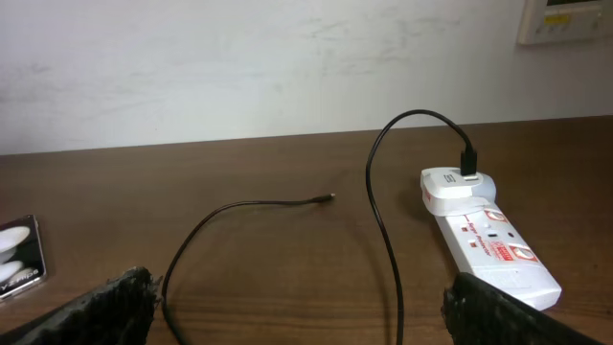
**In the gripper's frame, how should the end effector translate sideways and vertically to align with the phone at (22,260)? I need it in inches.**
13 inches left / 7 inches down

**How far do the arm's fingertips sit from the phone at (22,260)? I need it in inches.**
18 inches

